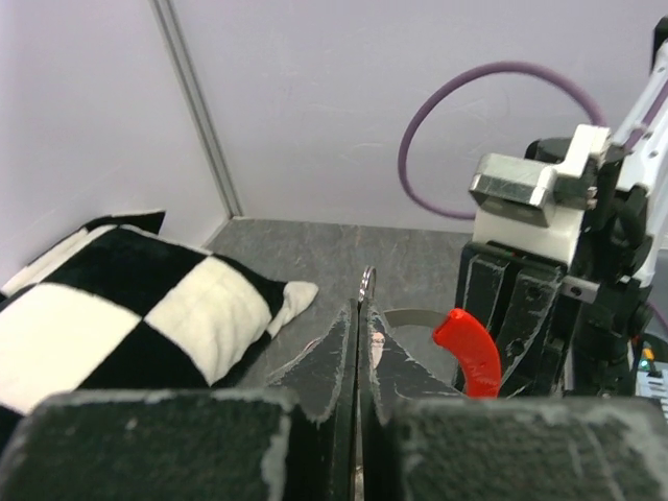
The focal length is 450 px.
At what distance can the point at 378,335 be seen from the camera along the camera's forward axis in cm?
10.8

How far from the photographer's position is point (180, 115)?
0.934 metres

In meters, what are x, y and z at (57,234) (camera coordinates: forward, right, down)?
(0.726, -0.426, -0.025)

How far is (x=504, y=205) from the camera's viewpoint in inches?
9.38

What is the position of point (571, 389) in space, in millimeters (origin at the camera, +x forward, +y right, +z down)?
(574, 315, 185)

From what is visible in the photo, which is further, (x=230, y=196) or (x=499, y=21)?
(x=230, y=196)

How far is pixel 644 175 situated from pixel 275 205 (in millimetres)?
813

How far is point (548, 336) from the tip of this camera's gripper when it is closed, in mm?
169

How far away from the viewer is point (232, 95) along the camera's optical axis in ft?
3.041

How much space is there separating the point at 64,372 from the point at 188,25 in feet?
2.189

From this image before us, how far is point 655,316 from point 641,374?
0.382ft

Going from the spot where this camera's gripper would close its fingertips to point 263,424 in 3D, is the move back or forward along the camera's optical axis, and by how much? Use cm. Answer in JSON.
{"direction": "back", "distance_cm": 11.6}

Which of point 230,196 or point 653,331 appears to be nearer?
point 653,331

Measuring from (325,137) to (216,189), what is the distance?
305 mm

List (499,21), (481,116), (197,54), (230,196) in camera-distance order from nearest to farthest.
(499,21)
(481,116)
(197,54)
(230,196)

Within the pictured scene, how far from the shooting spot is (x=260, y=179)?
40.56 inches

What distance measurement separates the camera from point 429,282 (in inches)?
30.95

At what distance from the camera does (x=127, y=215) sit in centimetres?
79.2

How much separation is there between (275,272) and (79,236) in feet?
1.079

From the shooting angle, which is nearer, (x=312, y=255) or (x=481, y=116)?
(x=481, y=116)

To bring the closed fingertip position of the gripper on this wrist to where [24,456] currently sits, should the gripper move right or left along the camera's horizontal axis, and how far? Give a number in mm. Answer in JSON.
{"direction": "left", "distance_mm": 30}

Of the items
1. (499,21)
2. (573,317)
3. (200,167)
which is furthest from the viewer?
(200,167)

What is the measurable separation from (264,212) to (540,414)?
3.528 ft

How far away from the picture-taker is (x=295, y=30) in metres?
0.803

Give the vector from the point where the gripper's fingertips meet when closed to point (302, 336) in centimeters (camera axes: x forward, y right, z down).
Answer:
(58.5, -5.9, 12.0)

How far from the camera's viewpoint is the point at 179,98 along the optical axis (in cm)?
92.5

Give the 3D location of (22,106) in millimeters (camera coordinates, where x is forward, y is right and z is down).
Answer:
(660, -436, -201)
